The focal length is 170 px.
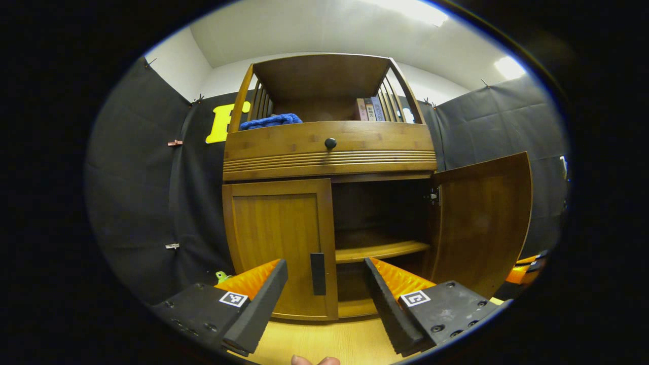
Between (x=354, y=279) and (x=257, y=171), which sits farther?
(x=354, y=279)

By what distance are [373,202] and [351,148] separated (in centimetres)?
41.0

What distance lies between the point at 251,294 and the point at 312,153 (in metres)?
0.34

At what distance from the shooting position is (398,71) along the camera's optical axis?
1.334ft

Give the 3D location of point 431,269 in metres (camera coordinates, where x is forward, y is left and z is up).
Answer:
(0.310, -0.296, -0.262)

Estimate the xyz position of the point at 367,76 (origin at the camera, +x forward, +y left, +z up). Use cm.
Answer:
(55.9, -20.1, 56.2)

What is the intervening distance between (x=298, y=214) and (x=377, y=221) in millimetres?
458

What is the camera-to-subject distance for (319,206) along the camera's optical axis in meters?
0.36

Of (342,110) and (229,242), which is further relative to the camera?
(342,110)

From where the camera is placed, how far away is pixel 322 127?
373 millimetres

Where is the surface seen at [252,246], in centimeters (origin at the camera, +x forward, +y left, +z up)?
(35.8, 17.9, -17.7)

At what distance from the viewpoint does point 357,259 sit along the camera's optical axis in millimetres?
351

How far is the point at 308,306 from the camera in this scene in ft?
1.14

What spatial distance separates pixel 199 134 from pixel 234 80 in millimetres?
583

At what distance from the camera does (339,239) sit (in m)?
0.52

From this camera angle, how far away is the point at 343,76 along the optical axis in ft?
1.90

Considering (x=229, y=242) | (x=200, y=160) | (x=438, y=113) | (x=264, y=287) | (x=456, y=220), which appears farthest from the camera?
(x=438, y=113)

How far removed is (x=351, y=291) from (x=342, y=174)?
550 millimetres

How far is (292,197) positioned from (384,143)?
26.3 centimetres

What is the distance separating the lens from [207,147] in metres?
0.76

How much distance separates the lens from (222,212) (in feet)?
2.48

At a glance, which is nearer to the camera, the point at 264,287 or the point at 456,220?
the point at 264,287

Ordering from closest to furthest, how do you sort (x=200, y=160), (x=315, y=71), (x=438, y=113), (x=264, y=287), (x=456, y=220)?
(x=264, y=287)
(x=456, y=220)
(x=315, y=71)
(x=200, y=160)
(x=438, y=113)
